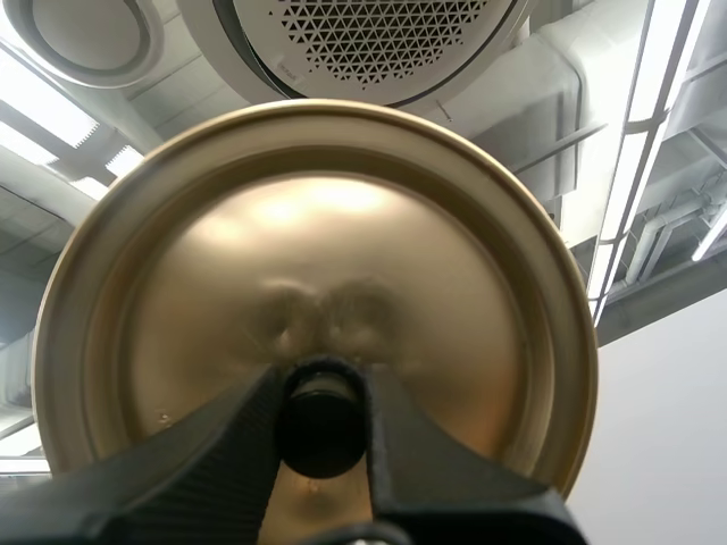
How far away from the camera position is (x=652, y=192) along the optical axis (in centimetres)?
449.3

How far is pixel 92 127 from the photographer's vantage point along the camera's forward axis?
4.150 feet

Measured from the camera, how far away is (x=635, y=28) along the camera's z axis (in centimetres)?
215.5

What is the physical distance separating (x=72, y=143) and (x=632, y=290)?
6203 millimetres

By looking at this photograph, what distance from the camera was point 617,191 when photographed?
9.981 ft

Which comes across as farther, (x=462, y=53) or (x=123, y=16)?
(x=462, y=53)

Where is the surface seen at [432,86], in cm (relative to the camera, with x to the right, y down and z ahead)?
(20.1, -61.6, 146.7)

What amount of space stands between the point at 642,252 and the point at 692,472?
18.527ft

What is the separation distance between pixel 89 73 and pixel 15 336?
271.0 cm

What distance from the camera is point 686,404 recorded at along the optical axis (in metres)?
0.499

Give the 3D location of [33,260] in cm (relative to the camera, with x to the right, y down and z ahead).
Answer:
(-207.2, -6.8, 267.8)

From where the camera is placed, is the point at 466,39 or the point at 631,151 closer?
the point at 466,39

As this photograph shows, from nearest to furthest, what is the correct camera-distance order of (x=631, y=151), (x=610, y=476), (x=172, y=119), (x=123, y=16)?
(x=610, y=476)
(x=123, y=16)
(x=172, y=119)
(x=631, y=151)

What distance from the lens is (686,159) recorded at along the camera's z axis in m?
4.262

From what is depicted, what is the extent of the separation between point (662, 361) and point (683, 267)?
6070 millimetres

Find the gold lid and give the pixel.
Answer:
(318,261)

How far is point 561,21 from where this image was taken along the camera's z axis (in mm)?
2013

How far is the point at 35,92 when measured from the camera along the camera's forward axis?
1.133 metres
